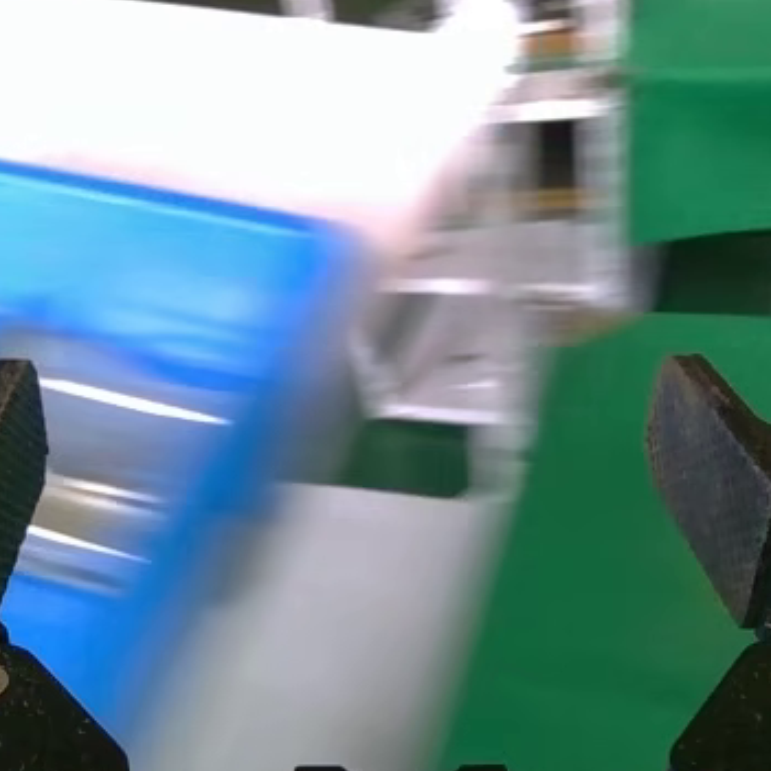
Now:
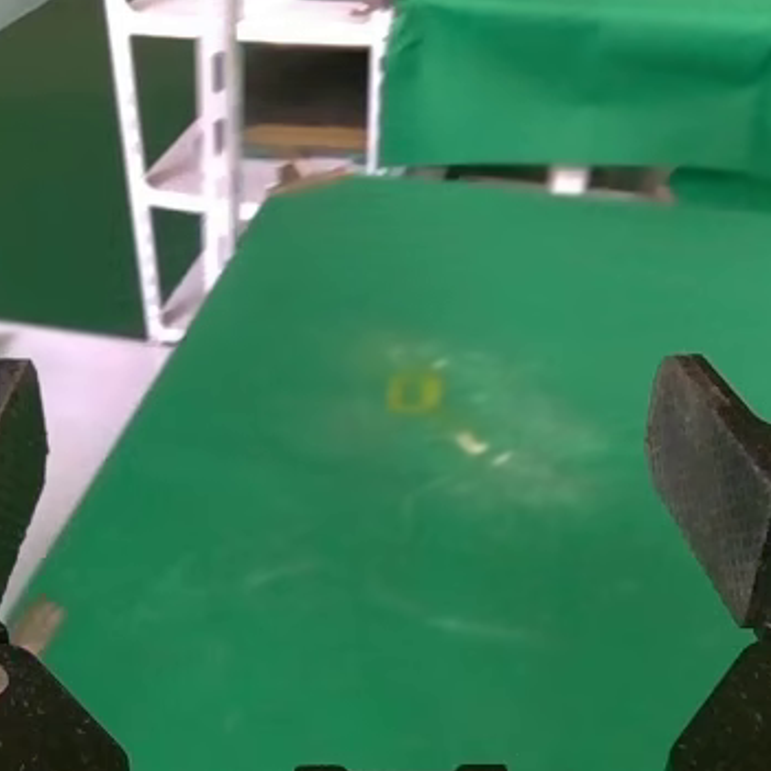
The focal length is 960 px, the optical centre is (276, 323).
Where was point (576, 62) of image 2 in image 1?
out of view
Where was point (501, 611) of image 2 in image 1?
out of view
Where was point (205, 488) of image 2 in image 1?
[569, 726]
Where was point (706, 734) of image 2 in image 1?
on the gripper
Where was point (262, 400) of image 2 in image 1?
[604, 612]
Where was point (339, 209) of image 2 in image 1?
[631, 363]
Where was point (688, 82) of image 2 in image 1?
out of view
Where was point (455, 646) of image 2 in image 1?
out of view
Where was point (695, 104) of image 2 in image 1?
out of view
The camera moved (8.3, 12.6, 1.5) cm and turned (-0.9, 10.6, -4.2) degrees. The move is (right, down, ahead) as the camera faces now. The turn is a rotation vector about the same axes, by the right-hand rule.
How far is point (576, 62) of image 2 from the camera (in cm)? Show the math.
Match in image 1: out of view, so can't triangulate
Depth ≈ 132.9 cm
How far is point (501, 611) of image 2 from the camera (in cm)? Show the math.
Match in image 1: out of view, so can't triangulate
Depth ≈ 45.0 cm
